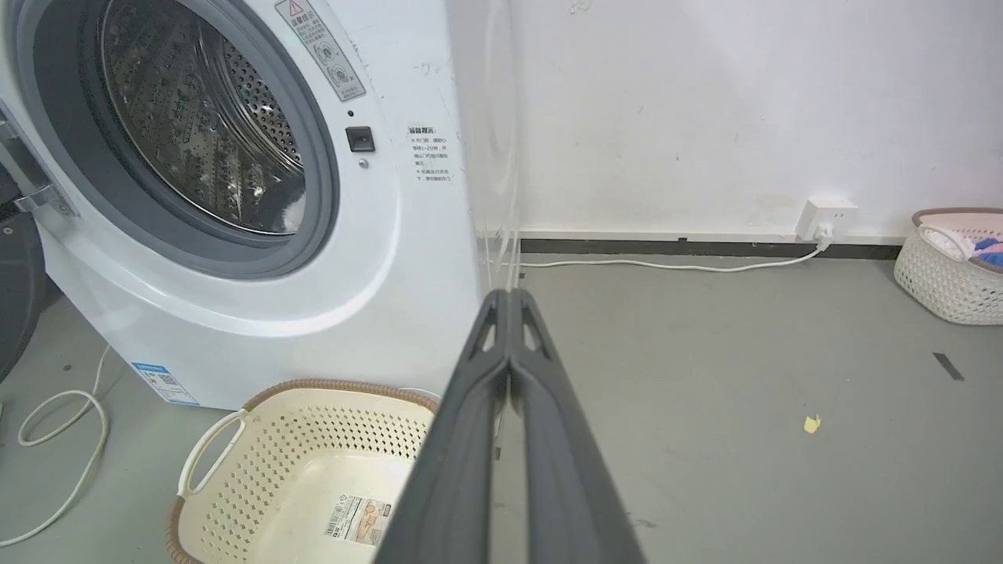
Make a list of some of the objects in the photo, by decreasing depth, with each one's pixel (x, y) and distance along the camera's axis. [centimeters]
white power plug: [823, 236], 83.7 cm
white wall socket: [840, 214], 81.4 cm
beige plastic laundry basket: [313, 471], 58.3 cm
white washing machine: [243, 198], 57.1 cm

